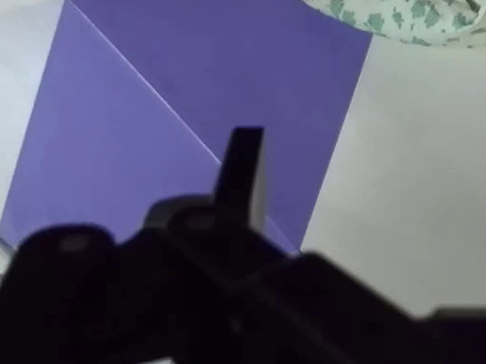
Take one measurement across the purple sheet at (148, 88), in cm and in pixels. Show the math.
True size ~ 25.6 cm
Edges: (48, 59), (334, 143)
Size in the image = sqrt((334 - 48)**2 + (143 - 59)**2) = 298 px
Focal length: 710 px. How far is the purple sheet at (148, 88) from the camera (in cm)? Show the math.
Depth = focal length * true size / size in the image = 710 * 25.6 / 298 = 61.0 cm
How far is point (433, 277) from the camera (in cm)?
58.9
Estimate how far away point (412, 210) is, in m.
0.59
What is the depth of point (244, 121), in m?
0.59
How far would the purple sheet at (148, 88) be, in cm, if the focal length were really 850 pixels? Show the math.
Depth = focal length * true size / size in the image = 850 * 25.6 / 298 = 73.0 cm
